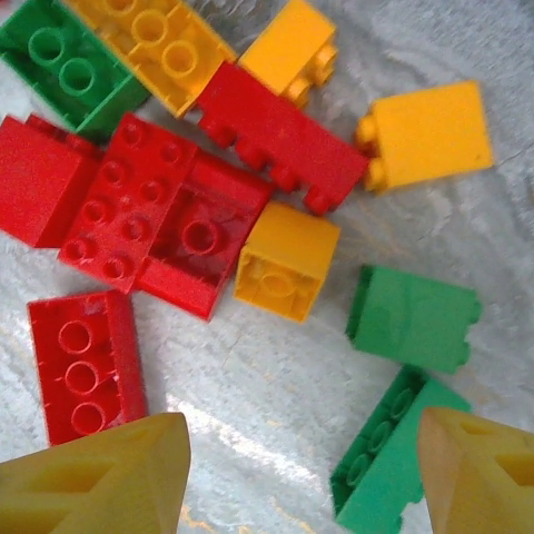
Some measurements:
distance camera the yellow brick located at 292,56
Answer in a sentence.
Looking through the camera, the yellow brick located at 292,56 is about 153 mm away.
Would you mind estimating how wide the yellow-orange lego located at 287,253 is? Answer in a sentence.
To fit around the yellow-orange lego located at 287,253, the fingers should spread 31 mm.
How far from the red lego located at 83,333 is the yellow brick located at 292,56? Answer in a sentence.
A straight line from the yellow brick located at 292,56 to the red lego located at 83,333 would be 130 mm long.
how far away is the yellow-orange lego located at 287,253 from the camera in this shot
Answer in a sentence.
Relative to the camera, the yellow-orange lego located at 287,253 sits at a depth of 158 mm.
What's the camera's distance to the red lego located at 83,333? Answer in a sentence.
The red lego located at 83,333 appears at a camera distance of 169 mm.
